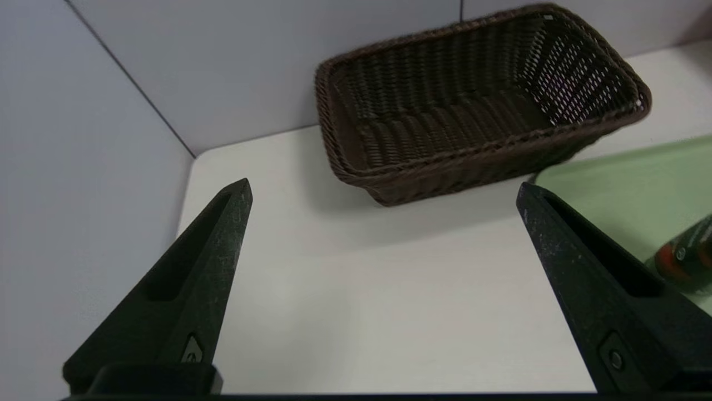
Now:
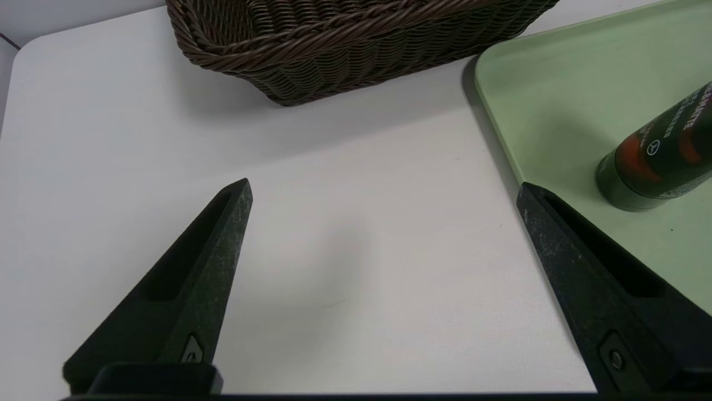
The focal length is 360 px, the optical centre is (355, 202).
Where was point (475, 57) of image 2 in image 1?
[533, 175]
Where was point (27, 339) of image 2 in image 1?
hidden
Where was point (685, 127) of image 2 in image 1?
[701, 240]
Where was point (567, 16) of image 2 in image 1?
[611, 147]
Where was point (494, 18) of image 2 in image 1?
[548, 152]
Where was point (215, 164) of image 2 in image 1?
[333, 246]
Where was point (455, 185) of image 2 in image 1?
[521, 274]
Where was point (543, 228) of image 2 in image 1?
on the gripper
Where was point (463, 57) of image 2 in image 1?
[524, 175]
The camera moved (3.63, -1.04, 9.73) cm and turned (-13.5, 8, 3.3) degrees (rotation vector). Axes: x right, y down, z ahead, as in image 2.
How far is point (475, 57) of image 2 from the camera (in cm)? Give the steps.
Same point in image 1: (533, 175)
Lens distortion: small
Without the rotation = (533, 175) rotated by (13.5, -8, -3.3) degrees = (477, 82)
Disparity in y = 82 - 57 = 25 px
Pixels from centre = 82 - 202 = -120 px
Depth = (focal length * move down - pixels from centre * move ahead) / disparity = (360 * (-1.04) - (-120) * 9.73) / 25 = (-374.4 - (-1167.6)) / 25 = 793.2 / 25 = 31.7 cm
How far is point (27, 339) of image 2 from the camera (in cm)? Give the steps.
Same point in image 1: hidden, so can't triangulate
Depth ~ 26.2 cm
